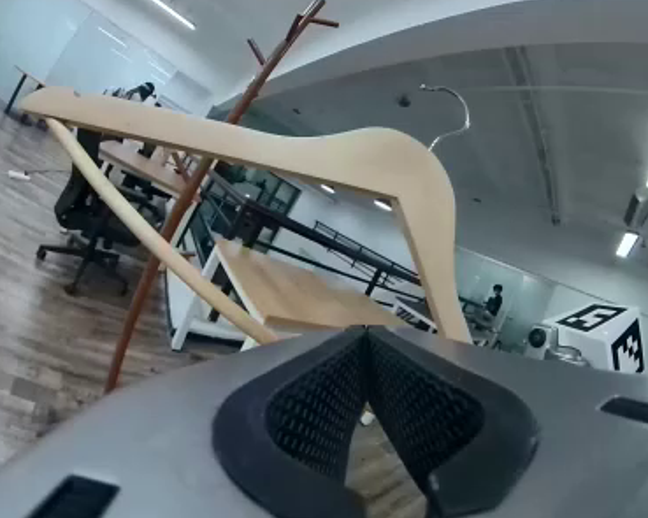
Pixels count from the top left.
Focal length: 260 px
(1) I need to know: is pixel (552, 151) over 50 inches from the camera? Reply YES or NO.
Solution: YES
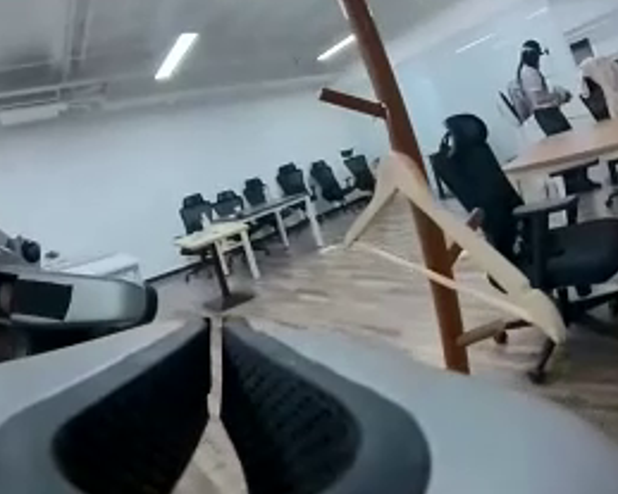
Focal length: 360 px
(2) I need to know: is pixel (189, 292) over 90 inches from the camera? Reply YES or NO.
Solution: YES
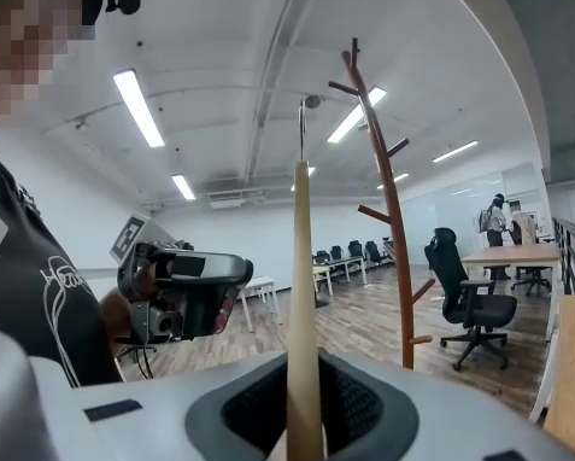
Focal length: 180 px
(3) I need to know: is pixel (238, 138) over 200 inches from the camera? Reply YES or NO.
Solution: NO
